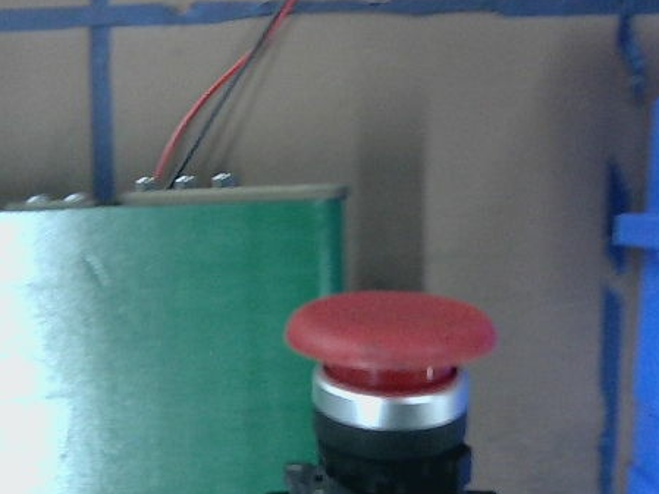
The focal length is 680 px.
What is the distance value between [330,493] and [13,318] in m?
0.17

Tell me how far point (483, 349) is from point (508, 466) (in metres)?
0.21

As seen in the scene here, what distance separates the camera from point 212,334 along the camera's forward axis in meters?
0.26

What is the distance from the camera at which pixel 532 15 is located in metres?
0.31

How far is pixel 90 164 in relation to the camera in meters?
0.32

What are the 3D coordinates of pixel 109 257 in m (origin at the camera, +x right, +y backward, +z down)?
(-0.082, -0.254, 0.004)

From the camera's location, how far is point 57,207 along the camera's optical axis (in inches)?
10.09

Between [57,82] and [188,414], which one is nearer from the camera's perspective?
[188,414]

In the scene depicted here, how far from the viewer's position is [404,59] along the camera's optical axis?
31.6cm

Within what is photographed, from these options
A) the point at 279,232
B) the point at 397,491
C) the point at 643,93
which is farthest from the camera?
the point at 643,93

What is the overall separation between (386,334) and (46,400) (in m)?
0.18

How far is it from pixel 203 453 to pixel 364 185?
14.0cm

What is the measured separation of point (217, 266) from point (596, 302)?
0.18 meters

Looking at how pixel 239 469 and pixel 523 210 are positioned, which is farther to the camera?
pixel 523 210

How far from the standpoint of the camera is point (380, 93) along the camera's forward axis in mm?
318

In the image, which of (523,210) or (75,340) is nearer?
(75,340)

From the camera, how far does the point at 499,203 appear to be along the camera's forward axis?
0.32 m

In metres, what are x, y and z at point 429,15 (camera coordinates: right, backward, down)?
(0.045, -0.315, -0.105)

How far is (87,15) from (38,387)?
0.17 metres

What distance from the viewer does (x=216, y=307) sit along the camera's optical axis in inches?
10.08

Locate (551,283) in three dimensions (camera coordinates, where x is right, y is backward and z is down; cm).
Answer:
(10.4, -32.1, 1.7)

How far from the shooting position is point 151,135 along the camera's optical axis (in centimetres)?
32.2

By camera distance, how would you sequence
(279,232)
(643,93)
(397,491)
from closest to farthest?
(397,491), (279,232), (643,93)
